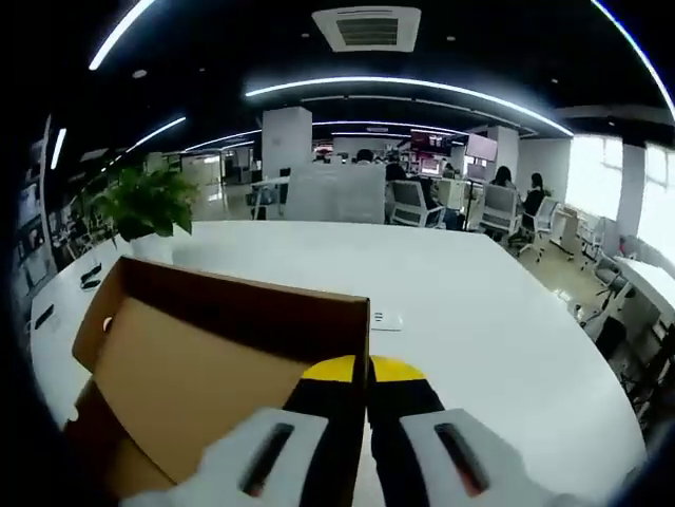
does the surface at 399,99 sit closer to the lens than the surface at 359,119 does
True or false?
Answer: True.
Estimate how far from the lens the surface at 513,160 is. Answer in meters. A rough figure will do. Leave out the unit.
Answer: 4.3
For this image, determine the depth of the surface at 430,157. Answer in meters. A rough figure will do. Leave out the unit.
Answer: 2.9
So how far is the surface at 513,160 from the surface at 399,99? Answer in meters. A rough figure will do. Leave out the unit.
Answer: 3.3
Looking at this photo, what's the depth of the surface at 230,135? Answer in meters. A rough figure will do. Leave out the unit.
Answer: 4.2
